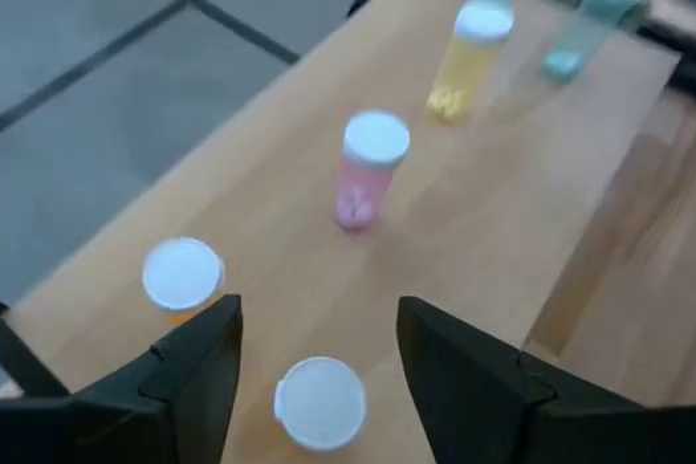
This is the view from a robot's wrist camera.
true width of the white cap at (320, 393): 2.7 cm.
